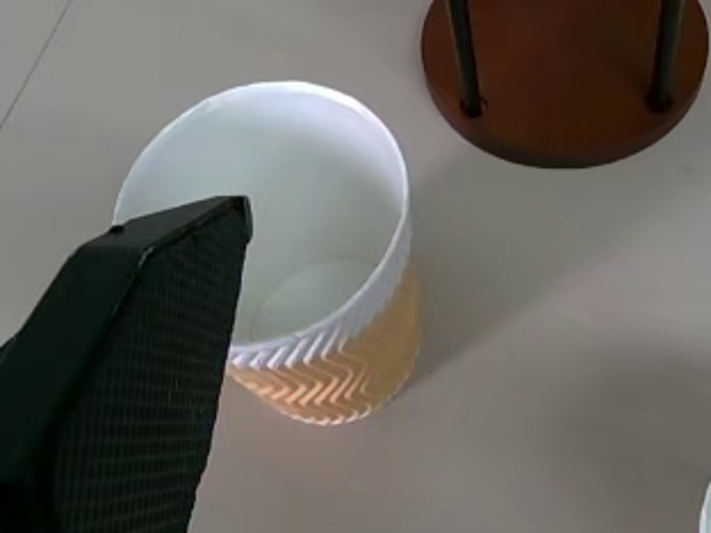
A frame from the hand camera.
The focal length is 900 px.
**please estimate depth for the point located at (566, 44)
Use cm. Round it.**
31

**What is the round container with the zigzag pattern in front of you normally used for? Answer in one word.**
Storage

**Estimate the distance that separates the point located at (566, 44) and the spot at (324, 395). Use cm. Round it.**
16

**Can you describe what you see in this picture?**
A black gripper finger reaches over a round, open container with a zigzag-textured side on a pale floor, near a round brown wooden base with dark rods.

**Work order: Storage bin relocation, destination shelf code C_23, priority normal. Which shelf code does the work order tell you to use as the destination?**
The destination shelf code is C_23.

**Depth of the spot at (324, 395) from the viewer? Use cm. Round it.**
24

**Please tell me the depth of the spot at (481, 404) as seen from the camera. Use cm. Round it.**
28

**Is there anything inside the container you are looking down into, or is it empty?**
The container looks empty.

